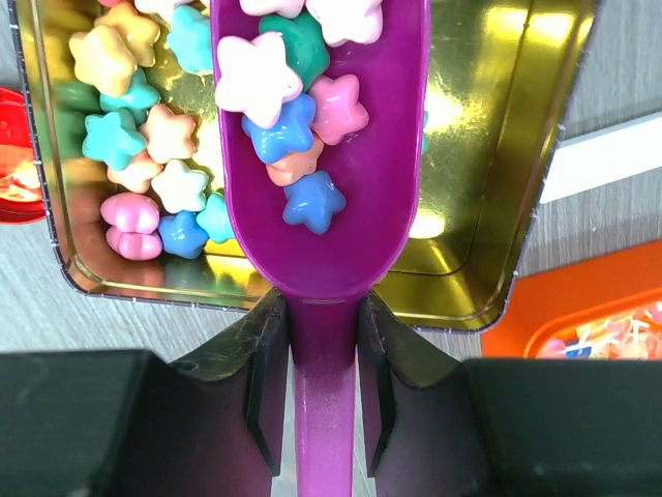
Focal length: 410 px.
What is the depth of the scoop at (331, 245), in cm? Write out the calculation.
Real size ≈ 5.1 cm
Edges: (237, 238), (400, 251)
Size in the image = √((400 - 237)² + (251 - 238)²) = 164 px
Depth = focal length × real size / size in the image = 410 × 5.1 / 164 = 12.8 cm
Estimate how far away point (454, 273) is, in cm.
24.2
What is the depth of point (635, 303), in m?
0.24
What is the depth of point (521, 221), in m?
0.19
